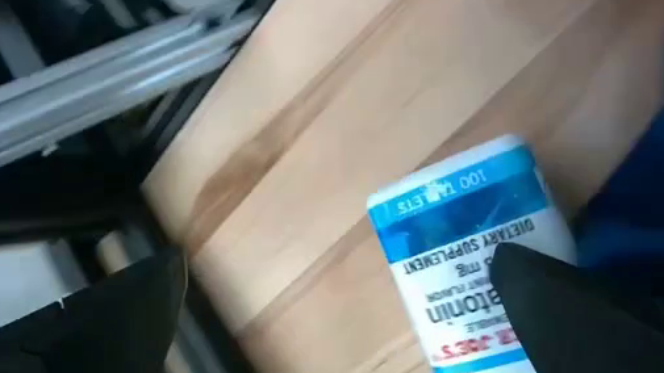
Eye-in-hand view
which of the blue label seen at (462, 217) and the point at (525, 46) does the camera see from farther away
point at (525, 46)
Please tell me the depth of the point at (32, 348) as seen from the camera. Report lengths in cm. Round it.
6
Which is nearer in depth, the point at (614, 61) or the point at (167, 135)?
point at (614, 61)
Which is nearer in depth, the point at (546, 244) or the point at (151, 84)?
point at (546, 244)
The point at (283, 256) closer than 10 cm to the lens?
nope
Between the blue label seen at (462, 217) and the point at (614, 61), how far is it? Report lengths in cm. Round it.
7
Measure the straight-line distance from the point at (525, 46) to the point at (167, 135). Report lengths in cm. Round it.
17
